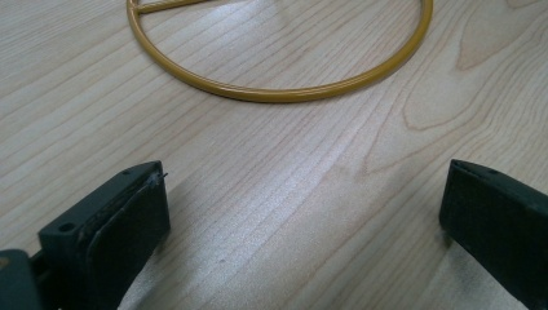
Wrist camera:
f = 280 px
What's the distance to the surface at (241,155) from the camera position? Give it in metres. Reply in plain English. The distance from the camera to the surface at (241,155) is 0.107 m.
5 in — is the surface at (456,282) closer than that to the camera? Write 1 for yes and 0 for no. 1
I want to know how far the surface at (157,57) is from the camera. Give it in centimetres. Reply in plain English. From the viewpoint of this photo, the surface at (157,57) is 12.6 cm away.
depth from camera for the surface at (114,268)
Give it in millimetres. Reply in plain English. The surface at (114,268) appears at a camera distance of 61 mm.
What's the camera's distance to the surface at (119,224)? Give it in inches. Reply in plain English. The surface at (119,224) is at a depth of 2.4 in.
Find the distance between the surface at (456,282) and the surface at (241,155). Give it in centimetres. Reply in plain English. The direct distance between the surface at (456,282) and the surface at (241,155) works out to 8.3 cm.
